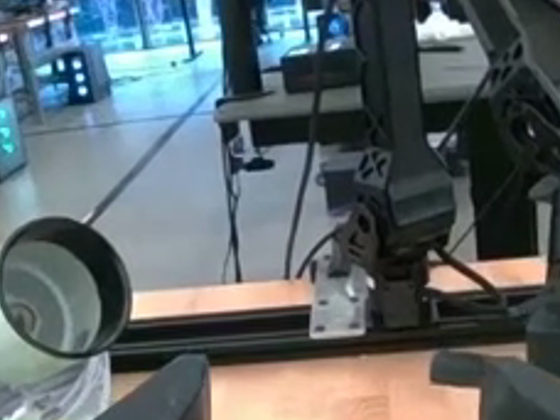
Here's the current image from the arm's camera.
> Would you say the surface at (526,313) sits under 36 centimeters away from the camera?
no
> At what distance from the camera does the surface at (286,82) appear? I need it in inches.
approx. 45.1 inches
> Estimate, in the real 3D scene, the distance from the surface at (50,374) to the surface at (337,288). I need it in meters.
approx. 0.295 meters
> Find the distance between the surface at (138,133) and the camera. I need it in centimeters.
approx. 511.9 centimeters
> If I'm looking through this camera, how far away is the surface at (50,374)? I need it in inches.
approx. 23.1 inches
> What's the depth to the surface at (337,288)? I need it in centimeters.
approx. 76.9 centimeters
